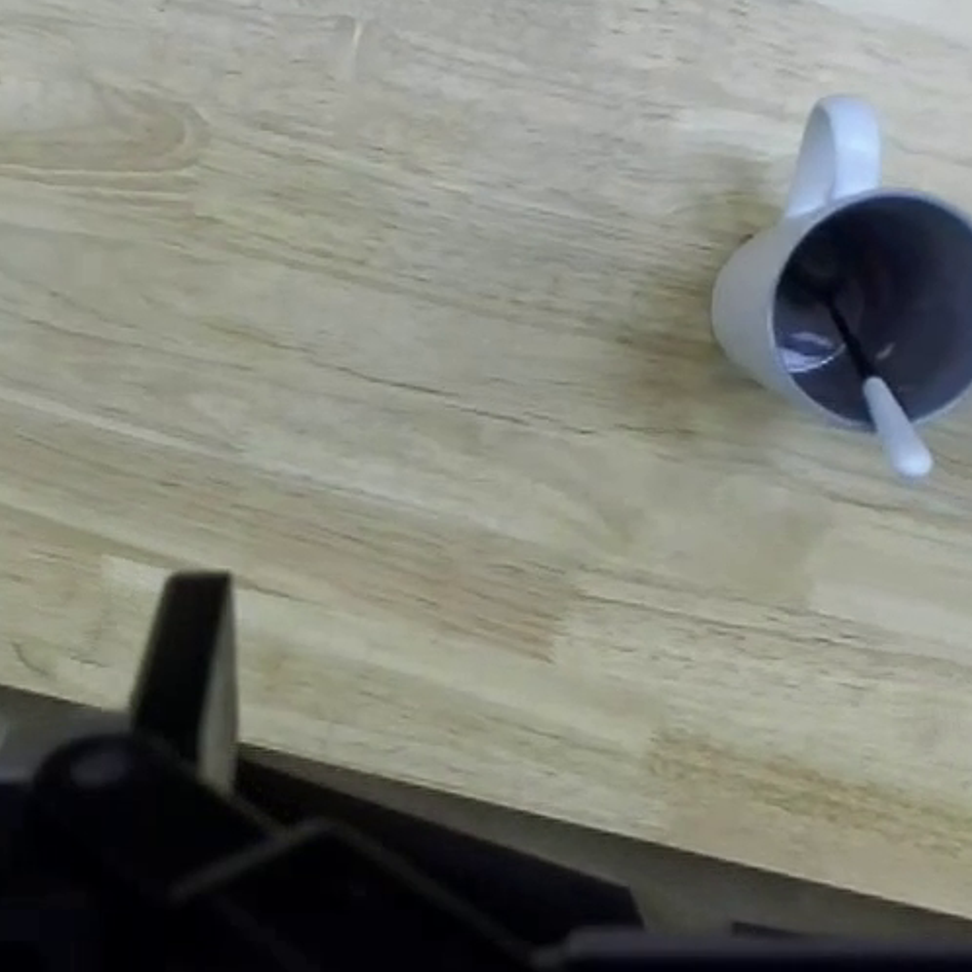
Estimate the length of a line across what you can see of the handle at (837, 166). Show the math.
True size: about 4.1 cm
Edges: (830, 203), (851, 98)
Size in the image = sqrt((851 - 830)^2 + (203 - 98)^2) = 107 px
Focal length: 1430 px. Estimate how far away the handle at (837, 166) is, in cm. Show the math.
Depth = focal length * true size / size in the image = 1430 * 4.1 / 107 = 54.8 cm
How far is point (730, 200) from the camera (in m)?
0.62
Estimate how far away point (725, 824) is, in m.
0.66
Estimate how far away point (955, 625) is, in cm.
64.1
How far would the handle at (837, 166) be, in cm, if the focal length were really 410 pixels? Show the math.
Depth = focal length * true size / size in the image = 410 * 4.1 / 107 = 15.7 cm
